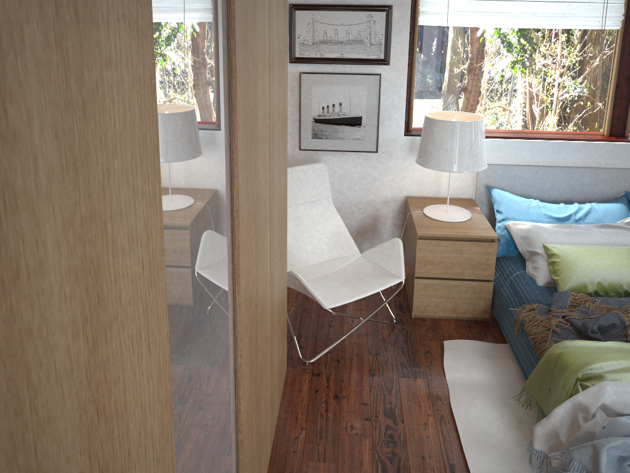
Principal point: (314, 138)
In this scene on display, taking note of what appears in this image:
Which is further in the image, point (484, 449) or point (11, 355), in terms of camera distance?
point (484, 449)

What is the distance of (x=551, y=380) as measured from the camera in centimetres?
215

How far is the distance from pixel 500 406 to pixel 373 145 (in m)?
1.62

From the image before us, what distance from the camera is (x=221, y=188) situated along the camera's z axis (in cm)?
103

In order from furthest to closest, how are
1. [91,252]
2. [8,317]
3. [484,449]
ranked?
[484,449] → [91,252] → [8,317]

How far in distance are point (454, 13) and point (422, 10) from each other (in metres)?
0.20

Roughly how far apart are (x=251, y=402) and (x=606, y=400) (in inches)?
49.6

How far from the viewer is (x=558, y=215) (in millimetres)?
3129

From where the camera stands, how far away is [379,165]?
347 cm

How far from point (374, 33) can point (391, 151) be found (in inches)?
29.6

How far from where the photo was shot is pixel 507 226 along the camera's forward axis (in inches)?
122

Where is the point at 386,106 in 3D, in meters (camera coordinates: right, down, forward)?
(0.45, -0.21, 3.38)

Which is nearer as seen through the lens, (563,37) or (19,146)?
(19,146)

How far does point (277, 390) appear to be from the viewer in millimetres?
1908

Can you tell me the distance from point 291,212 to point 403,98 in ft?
3.31

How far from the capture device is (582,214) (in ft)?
10.3

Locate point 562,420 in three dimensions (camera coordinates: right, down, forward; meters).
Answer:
(0.85, 0.97, 1.85)

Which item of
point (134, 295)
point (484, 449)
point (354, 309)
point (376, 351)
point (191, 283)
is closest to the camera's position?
point (134, 295)

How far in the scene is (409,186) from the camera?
3488 mm

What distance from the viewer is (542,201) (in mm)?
3322

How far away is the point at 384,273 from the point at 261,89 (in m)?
1.76

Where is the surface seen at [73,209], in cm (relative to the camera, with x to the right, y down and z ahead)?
(-20, 6, 45)

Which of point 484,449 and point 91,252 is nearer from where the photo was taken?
point 91,252
